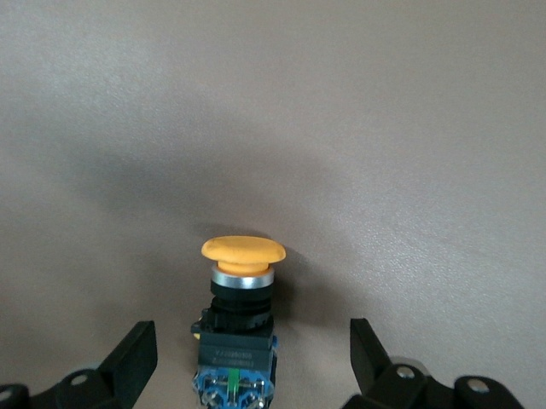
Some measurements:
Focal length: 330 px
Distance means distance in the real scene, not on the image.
A straight line from the point at (315, 251) to the point at (357, 235) would be 2 centimeters long.
The estimated depth of the point at (10, 288) from the camera is 18 centimeters.
From the viewpoint of this photo, the point at (217, 109) is 17 centimeters away.
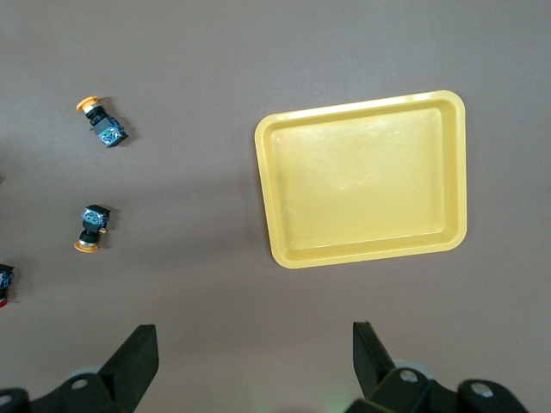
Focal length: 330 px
A straight line from the point at (151, 215) to the point at (407, 200) would be 45 centimeters long.
The estimated depth of the point at (407, 200) from the camera is 57 centimeters.
From the viewpoint of this photo, the point at (151, 215) is 60 centimeters away.
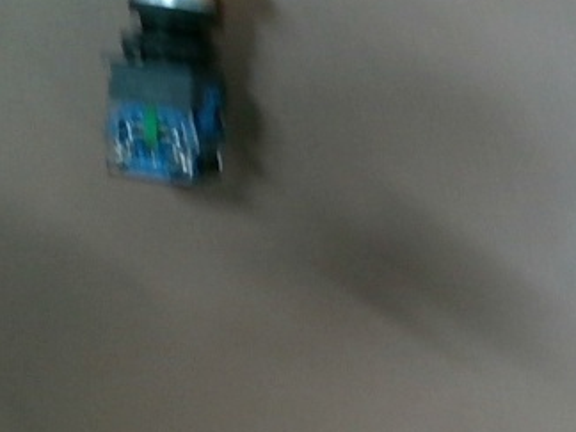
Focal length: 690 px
A straight line from the point at (271, 137) to the point at (440, 310) would be 9 centimeters long.
The estimated depth of the point at (440, 310) from the camera is 26 centimeters.
From the viewpoint of this photo, the point at (457, 47) is 25 centimeters away.
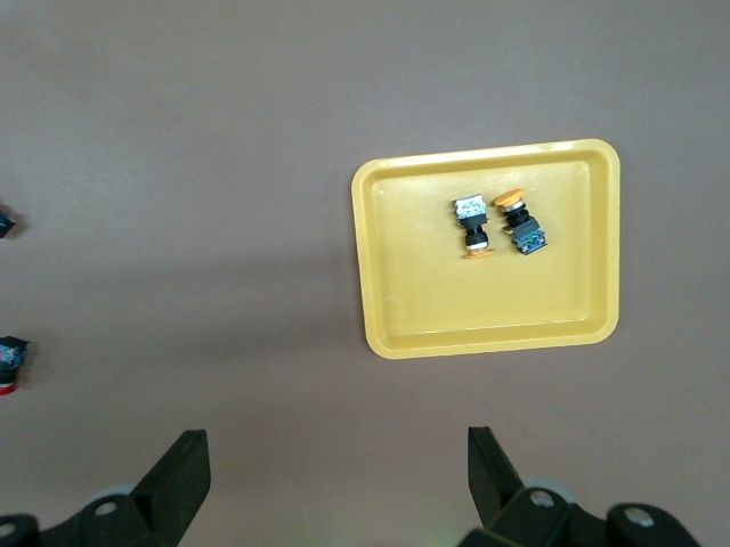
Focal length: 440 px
A straight line from the point at (700, 454) to the point at (651, 261) would be 30 centimeters long.
The estimated depth of the point at (700, 454) from the camera is 63 centimeters.
From the viewpoint of this photo, the point at (375, 480) is 66 centimeters away.
